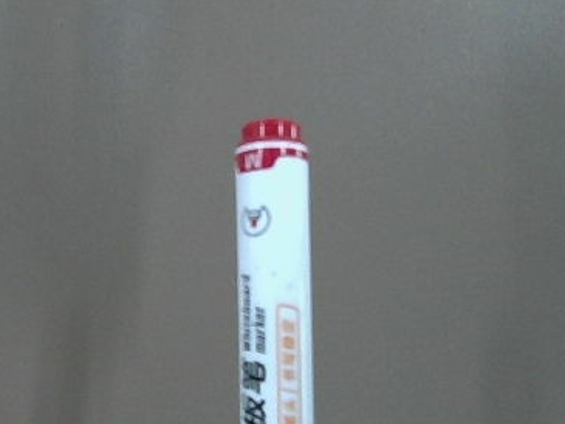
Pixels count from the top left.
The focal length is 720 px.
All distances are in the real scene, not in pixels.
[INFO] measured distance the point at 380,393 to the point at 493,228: 0.074 m
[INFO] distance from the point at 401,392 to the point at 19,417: 0.137 m
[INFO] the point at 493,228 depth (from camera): 0.272 m
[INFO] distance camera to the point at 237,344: 0.254 m
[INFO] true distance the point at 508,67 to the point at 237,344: 0.144 m
